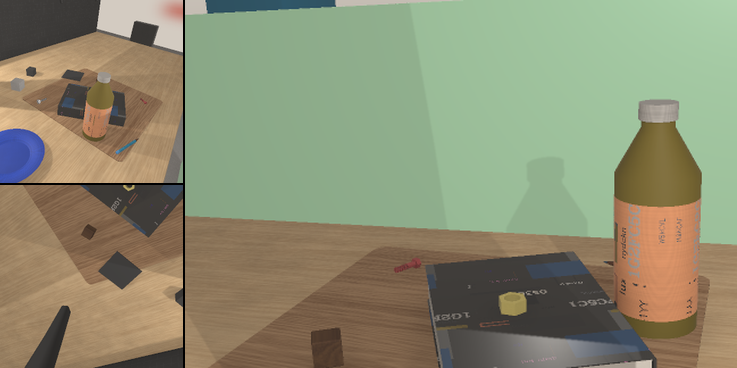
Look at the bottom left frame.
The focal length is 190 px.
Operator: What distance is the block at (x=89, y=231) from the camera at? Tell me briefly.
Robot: Around 43.1 cm.
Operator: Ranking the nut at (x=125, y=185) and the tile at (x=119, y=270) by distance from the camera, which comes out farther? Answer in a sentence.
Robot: The tile is the farther one.
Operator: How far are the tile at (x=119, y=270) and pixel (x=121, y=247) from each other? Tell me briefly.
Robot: approx 6.3 cm
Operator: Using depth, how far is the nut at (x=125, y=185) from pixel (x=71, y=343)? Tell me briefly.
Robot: Somewhere around 55.8 cm.
